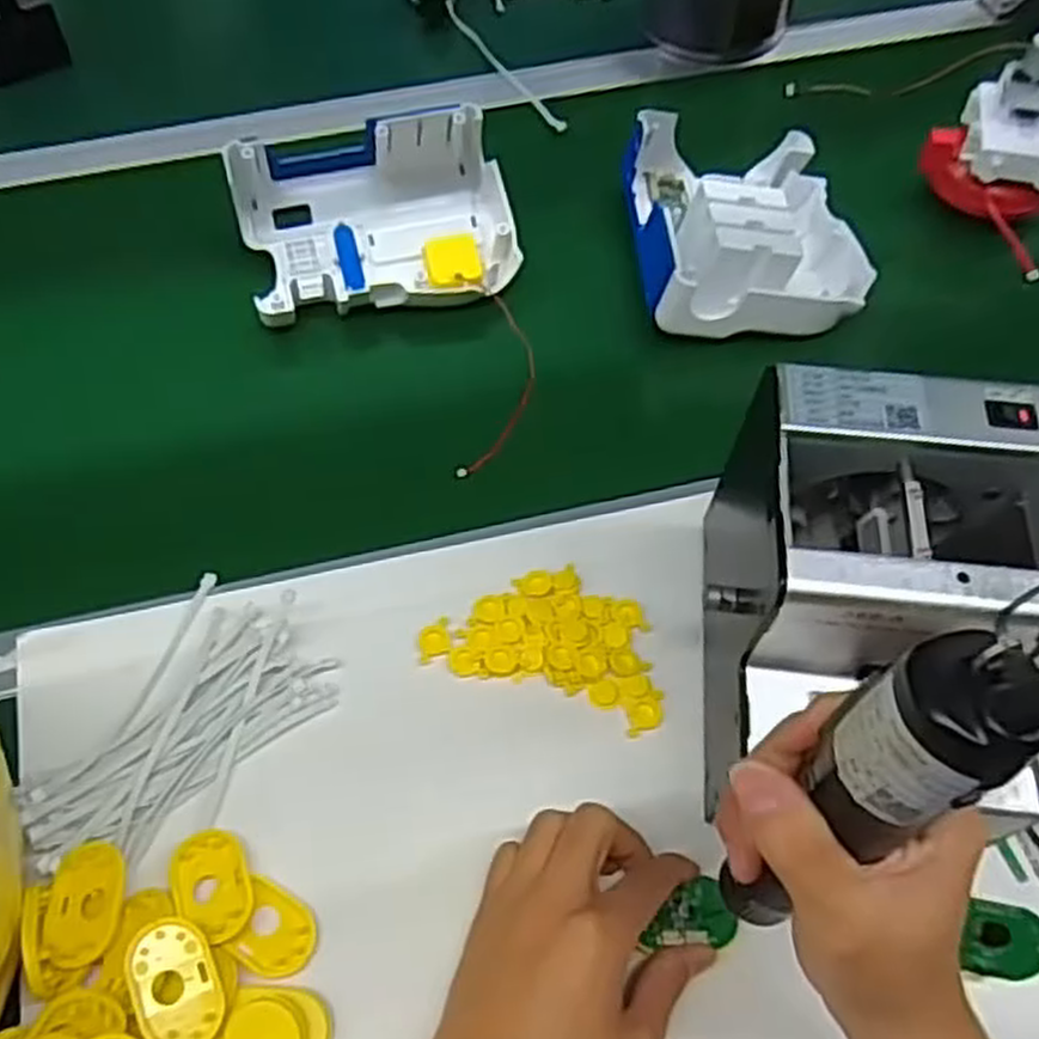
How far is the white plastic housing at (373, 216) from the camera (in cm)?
66.0
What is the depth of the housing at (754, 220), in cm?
65.8
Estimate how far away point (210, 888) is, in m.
0.444
